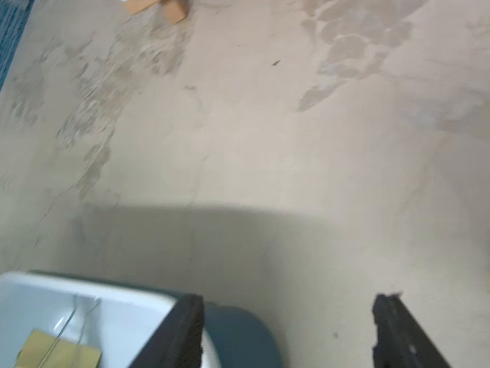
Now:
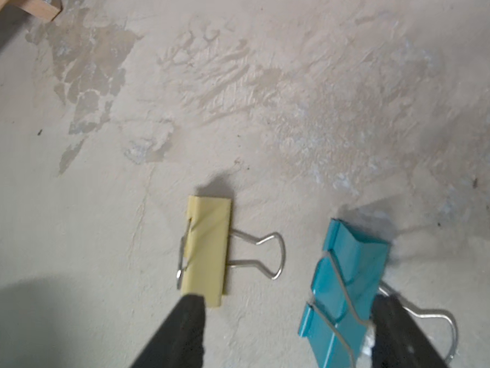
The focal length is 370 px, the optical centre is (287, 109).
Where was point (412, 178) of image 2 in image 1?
out of view
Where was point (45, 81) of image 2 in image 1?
[289, 14]
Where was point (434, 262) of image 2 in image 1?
out of view
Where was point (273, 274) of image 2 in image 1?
out of view
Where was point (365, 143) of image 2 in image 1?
out of view
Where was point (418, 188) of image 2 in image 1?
out of view
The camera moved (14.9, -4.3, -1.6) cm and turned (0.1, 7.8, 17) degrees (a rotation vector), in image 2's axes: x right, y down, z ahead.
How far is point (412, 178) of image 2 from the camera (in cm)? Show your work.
Same point in image 1: out of view, so can't triangulate
Depth ≈ 16.2 cm
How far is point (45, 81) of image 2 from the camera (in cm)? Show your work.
Same point in image 1: (289, 14)
Lens distortion: small, but non-square pixels can throw off triangulation
Depth ≈ 32.1 cm
